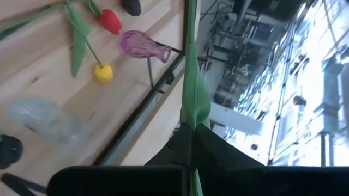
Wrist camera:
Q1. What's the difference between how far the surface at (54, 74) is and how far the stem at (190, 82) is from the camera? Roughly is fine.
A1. 0.17 m

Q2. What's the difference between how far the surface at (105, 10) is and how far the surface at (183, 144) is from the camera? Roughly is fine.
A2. 0.23 m

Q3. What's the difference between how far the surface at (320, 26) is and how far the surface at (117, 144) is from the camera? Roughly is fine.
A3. 3.09 m

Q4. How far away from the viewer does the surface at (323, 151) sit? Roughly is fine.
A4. 3.32 m

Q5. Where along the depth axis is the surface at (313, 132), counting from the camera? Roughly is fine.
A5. 3.59 m

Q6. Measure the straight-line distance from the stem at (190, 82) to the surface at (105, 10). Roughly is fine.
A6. 0.28 m

